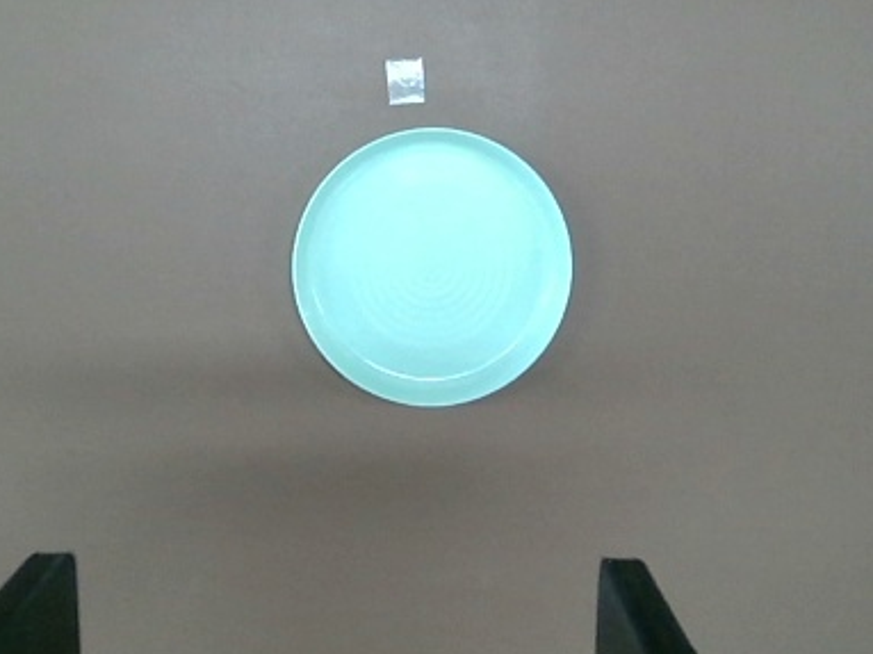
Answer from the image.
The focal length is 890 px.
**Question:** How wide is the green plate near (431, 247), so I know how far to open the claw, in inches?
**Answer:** Best guess: 7.3 inches.

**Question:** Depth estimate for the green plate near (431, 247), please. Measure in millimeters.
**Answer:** I'd estimate 596 millimeters.

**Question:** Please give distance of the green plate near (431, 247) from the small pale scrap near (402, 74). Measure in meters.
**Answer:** Looks like 0.117 meters.

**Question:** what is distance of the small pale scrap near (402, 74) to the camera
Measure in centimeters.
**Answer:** Roughly 58.8 centimeters.

